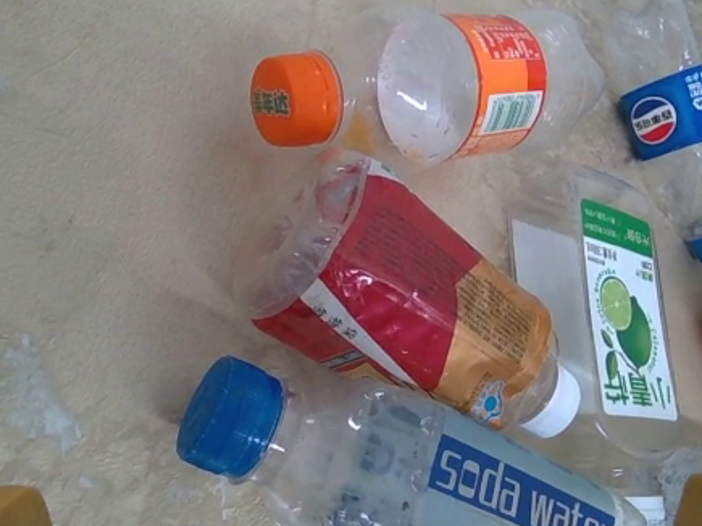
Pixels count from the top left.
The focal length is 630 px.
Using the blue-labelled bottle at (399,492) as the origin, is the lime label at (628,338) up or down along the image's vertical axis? Up.
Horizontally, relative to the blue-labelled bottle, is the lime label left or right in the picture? Right.
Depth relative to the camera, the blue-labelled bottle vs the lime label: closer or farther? Closer.
